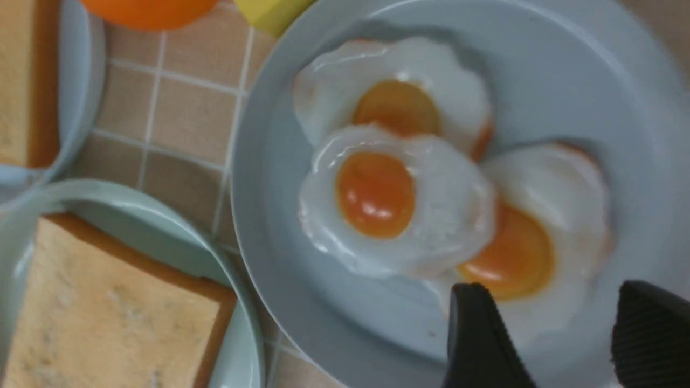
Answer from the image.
(1) Estimate the distance that separates the surface at (373, 74) and the surface at (275, 253). Tell me briefly.
Solution: Estimated: 3.7 in.
(2) How far from the camera would you say the surface at (364, 370) is? Tell me briefly.
Solution: Around 8.5 in.
(3) What distance is the surface at (326, 161) from the camera at? Tell me briefly.
Solution: 8.4 in from the camera.
(4) So which is further, the surface at (638, 299) or the surface at (190, 59)? Tell me briefly.
Solution: I'd go with the surface at (190, 59).
